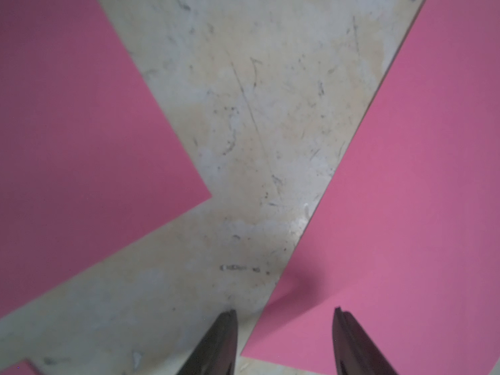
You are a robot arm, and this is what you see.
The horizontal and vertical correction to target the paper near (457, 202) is 0.093 meters to the right and 0.030 meters up.
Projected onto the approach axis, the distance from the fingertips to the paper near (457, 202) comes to 0.038 meters.
